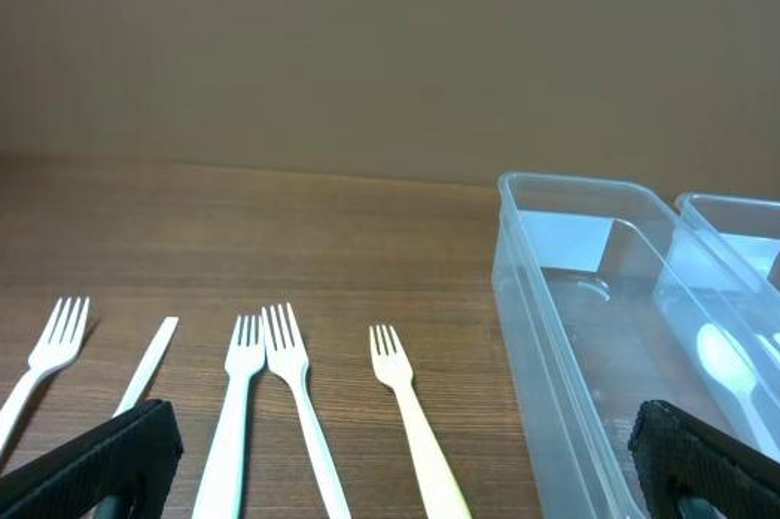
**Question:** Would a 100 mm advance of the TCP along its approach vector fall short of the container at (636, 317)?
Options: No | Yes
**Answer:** Yes

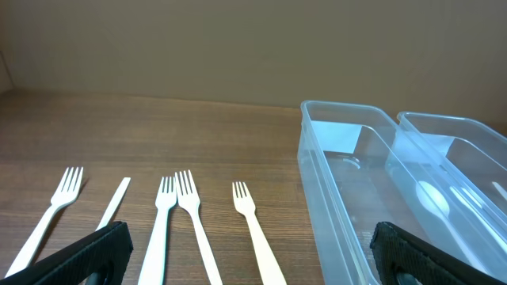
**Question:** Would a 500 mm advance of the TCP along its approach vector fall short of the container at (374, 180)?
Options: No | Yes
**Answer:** No

